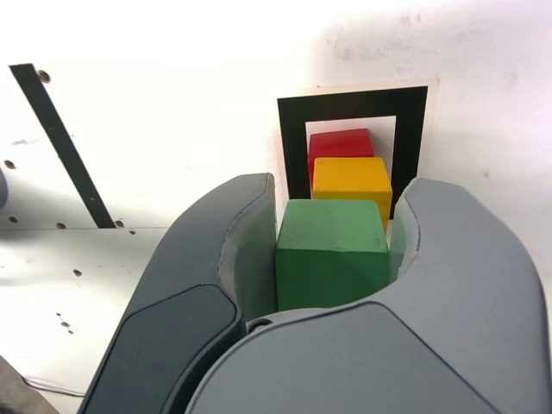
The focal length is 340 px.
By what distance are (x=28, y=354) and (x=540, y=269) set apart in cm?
65.5

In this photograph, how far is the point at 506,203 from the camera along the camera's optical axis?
25.1cm

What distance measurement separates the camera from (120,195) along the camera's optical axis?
0.973ft

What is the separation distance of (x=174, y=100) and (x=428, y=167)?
189 mm

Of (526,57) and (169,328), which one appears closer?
(169,328)

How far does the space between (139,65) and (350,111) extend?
14.7cm

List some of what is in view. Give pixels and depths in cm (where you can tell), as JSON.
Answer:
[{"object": "green cube", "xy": [331, 253]}, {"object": "yellow cube", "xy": [350, 178], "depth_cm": 18.0}, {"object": "red cube", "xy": [339, 142], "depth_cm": 22.2}]

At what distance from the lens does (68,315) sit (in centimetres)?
42.3

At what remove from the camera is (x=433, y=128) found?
0.227 metres

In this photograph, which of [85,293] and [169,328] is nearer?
[169,328]

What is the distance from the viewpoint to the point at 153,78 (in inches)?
9.14

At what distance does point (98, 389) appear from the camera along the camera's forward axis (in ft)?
0.191

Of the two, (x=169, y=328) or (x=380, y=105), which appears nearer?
(x=169, y=328)

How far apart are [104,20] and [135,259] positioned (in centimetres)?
21.8

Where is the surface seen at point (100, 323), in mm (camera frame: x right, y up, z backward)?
(-219, -146, -423)

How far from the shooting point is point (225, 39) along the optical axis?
8.33 inches

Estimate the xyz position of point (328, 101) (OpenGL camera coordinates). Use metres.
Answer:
(0.037, 0.071, -0.226)

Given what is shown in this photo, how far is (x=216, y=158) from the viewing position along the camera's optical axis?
26.2 cm
